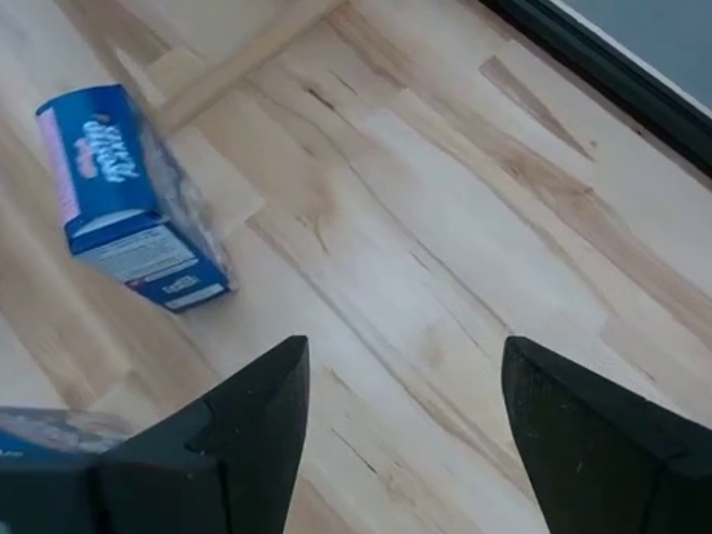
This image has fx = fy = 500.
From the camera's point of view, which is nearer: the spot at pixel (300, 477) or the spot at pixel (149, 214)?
the spot at pixel (149, 214)
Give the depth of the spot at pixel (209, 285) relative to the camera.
~28.7 cm
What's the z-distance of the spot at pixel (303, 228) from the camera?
~32.8 cm
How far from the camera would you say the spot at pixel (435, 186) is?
~33.4 cm
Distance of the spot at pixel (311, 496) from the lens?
~27.8 cm
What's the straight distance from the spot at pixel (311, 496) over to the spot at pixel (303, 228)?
~16.3 cm
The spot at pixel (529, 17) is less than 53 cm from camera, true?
yep
